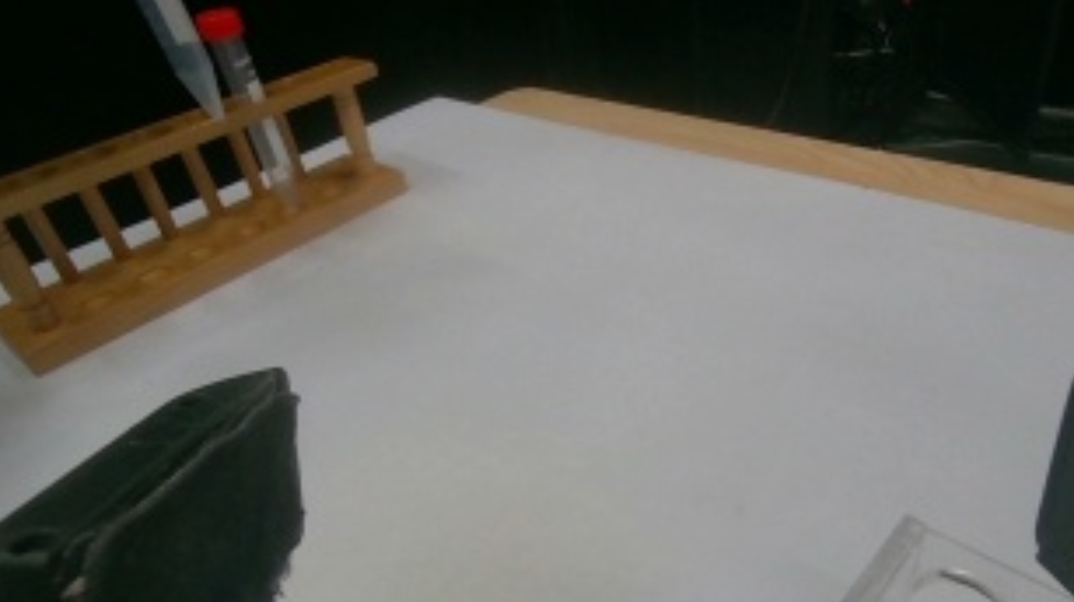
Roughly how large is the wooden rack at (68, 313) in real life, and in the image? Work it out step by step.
Actual size ≈ 21.5 cm
Edge pixels: (1, 282), (368, 153)
Size in pixels = √((368 - 1)² + (282 - 153)²) = 389 px
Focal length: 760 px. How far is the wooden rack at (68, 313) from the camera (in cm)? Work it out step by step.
Distance from the camera = focal length · actual size / size in pixels = 760 · 21.5 / 389 = 42.0 cm
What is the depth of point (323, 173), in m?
0.516
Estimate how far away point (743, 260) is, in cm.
38.8
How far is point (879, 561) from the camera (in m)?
0.152
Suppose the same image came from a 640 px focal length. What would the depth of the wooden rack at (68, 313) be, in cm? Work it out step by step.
Distance from the camera = focal length · actual size / size in pixels = 640 · 21.5 / 389 = 35.4 cm
